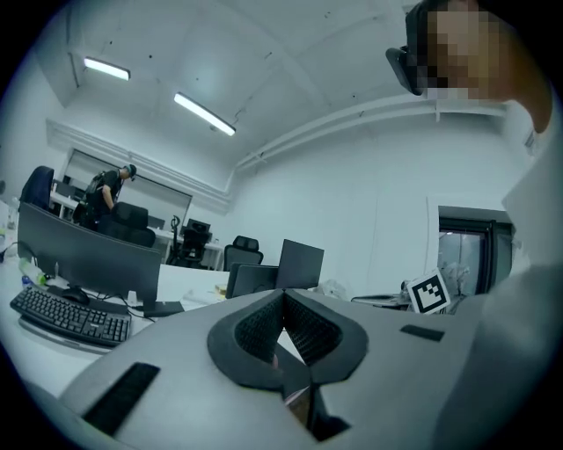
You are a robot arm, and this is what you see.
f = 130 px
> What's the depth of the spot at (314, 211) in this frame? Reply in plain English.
From the viewpoint of this photo, the spot at (314, 211) is 5.7 feet away.
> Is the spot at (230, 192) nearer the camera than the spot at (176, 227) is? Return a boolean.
false
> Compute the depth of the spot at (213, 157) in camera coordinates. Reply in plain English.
In camera coordinates, the spot at (213, 157) has a depth of 9.7 feet.
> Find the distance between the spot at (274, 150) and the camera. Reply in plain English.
Looking through the camera, the spot at (274, 150) is about 7.7 feet away.
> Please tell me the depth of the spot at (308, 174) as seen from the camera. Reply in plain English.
The distance from the camera to the spot at (308, 174) is 6.6 feet.
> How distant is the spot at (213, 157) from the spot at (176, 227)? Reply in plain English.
The spot at (176, 227) and the spot at (213, 157) are 7.0 feet apart.
